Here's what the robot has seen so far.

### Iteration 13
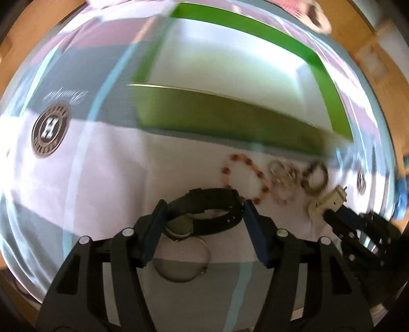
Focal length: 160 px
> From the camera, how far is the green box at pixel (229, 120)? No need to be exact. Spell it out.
fourteen centimetres
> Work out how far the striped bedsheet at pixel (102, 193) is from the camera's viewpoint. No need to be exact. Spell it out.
fourteen centimetres
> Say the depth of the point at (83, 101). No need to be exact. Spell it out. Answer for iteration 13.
fifteen centimetres
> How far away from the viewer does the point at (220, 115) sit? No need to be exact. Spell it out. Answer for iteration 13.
thirteen centimetres

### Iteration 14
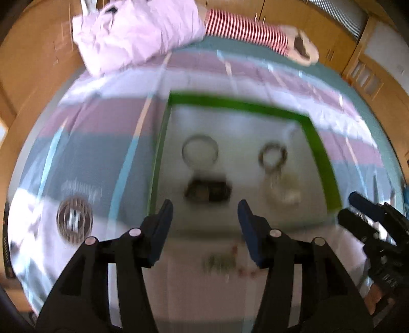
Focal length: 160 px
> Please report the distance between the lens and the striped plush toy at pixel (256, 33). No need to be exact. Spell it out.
sixty-six centimetres
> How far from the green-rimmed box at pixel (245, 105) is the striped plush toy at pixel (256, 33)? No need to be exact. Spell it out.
eighty centimetres
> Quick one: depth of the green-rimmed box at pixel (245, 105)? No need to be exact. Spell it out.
twenty-six centimetres
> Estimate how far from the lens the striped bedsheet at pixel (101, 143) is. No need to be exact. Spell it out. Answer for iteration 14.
twenty-six centimetres
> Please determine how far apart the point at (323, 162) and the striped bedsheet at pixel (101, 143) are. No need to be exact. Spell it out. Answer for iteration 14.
forty-two centimetres
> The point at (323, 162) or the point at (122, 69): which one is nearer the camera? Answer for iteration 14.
the point at (323, 162)
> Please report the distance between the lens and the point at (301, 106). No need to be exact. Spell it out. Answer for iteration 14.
forty-one centimetres
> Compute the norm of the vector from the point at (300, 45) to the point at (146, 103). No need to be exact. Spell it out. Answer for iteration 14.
ninety-seven centimetres
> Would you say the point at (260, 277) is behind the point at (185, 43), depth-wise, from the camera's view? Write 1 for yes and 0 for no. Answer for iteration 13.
0
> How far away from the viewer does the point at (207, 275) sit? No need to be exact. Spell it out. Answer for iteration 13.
fourteen centimetres
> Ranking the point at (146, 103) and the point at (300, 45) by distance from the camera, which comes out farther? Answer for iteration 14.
the point at (300, 45)
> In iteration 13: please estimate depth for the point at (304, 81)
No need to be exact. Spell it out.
twenty-five centimetres
